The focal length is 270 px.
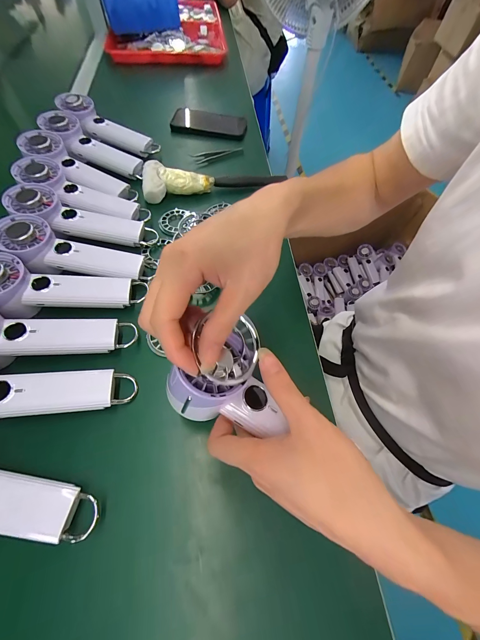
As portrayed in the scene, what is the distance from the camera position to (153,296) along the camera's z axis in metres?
0.178

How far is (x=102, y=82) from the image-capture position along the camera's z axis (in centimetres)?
69.1

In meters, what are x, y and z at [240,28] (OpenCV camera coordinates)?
(0.001, -1.466, 1.339)

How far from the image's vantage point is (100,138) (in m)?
0.525

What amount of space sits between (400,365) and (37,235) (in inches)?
18.12

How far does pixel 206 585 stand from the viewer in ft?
0.735

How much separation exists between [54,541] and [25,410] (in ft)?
0.378

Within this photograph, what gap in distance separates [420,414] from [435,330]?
0.318 feet

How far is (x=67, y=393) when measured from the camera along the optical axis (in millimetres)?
269

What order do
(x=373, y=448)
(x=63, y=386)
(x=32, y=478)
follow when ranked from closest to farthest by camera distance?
1. (x=32, y=478)
2. (x=63, y=386)
3. (x=373, y=448)

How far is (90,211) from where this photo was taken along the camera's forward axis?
0.396 m

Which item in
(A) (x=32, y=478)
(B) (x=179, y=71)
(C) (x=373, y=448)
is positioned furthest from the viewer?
(B) (x=179, y=71)

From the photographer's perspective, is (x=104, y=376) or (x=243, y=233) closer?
(x=243, y=233)

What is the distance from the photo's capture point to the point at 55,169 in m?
0.406

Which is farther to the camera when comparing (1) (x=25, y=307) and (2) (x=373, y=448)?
(2) (x=373, y=448)

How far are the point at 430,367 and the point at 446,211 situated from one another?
140 mm

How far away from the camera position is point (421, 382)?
0.262 metres

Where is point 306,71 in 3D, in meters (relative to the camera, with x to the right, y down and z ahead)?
(0.195, -0.727, 0.779)

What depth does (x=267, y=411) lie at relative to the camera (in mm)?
216

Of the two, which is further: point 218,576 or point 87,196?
point 87,196

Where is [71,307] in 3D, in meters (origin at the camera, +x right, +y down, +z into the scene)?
(-0.210, -0.016, 0.332)

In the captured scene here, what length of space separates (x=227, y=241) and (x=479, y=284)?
0.181 m

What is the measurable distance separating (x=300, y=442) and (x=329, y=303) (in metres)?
1.139
